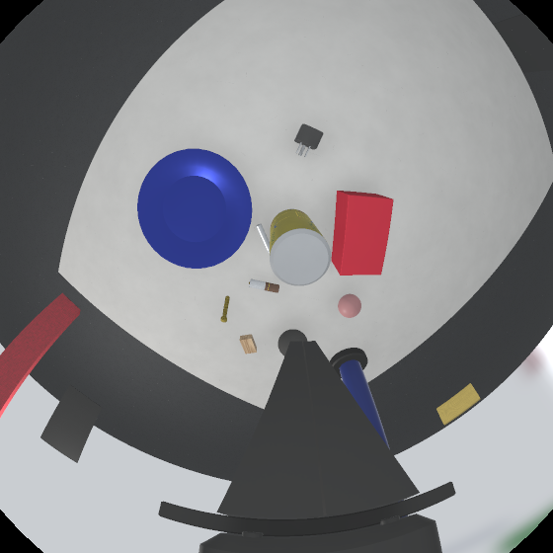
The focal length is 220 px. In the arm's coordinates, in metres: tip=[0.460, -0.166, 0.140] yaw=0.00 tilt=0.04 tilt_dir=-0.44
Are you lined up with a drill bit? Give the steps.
Drill bit: at (264, 237)
Spot straight below the gripper: (286, 254)
Error right in the image ~ -0.027 m
Error up in the image ~ -0.016 m (measured parallel to the ground, though from here the point appears above the landing spot)
Image right, in the arm's axes = (cos(yaw), sin(yaw)) = (cos(0.00), sin(0.00)) = (1.000, 0.000)
Image up, in the arm's axes = (-sin(yaw), cos(yaw)) = (0.000, 1.000)
Move = error right * image right + error up * image up = -0.027 * (1.000, 0.000) + (-0.016) * (0.000, 1.000) = (-0.027, -0.016) m
New position = tip + move = (0.460, -0.166) + (-0.027, -0.016) = (0.433, -0.182) m
Distance to move = sqrt((-0.027)**2 + (-0.016)**2) = 0.031 m
Lined up (within 0.02 m)? 0.031 >= 0.02, so no
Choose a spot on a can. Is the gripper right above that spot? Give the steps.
Can: at (297, 249)
Spot straight below the gripper: (286, 254)
Error right in the image ~ 0.012 m
Error up in the image ~ 0.006 m
Image right, in the arm's axes = (cos(yaw), sin(yaw)) = (cos(0.00), sin(0.00)) = (1.000, 0.000)
Image up, in the arm's axes = (-sin(yaw), cos(yaw)) = (0.000, 1.000)
Move = error right * image right + error up * image up = 0.012 * (1.000, 0.000) + 0.006 * (0.000, 1.000) = (0.012, 0.006) m
New position = tip + move = (0.460, -0.166) + (0.012, 0.006) = (0.472, -0.160) m
Distance to move = sqrt(0.012**2 + 0.006**2) = 0.013 m
Lined up (within 0.02 m)? 0.013 < 0.02, so yes
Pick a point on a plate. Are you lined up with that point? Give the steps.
Plate: at (195, 208)
Spot straight below the gripper: (286, 254)
Error right in the image ~ -0.131 m
Error up in the image ~ 0.034 m
Image right, in the arm's axes = (cos(yaw), sin(yaw)) = (cos(0.00), sin(0.00)) = (1.000, 0.000)
Image up, in the arm's axes = (-sin(yaw), cos(yaw)) = (0.000, 1.000)
Move = error right * image right + error up * image up = -0.131 * (1.000, 0.000) + 0.034 * (0.000, 1.000) = (-0.131, 0.034) m
New position = tip + move = (0.460, -0.166) + (-0.131, 0.034) = (0.329, -0.132) m
Distance to move = sqrt((-0.131)**2 + 0.034**2) = 0.135 m
Lined up (within 0.02 m)? 0.135 >= 0.02, so no
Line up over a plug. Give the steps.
Plug: at (308, 138)
Spot straight below the gripper: (286, 254)
Error right in the image ~ 0.036 m
Error up in the image ~ 0.129 m
Image right, in the arm's axes = (cos(yaw), sin(yaw)) = (cos(0.00), sin(0.00)) = (1.000, 0.000)
Image up, in the arm's axes = (-sin(yaw), cos(yaw)) = (0.000, 1.000)
Move = error right * image right + error up * image up = 0.036 * (1.000, 0.000) + 0.129 * (0.000, 1.000) = (0.036, 0.129) m
New position = tip + move = (0.460, -0.166) + (0.036, 0.129) = (0.496, -0.037) m
Distance to move = sqrt(0.036**2 + 0.129**2) = 0.134 m
Lined up already (within 0.02 m)? 0.134 >= 0.02, so no
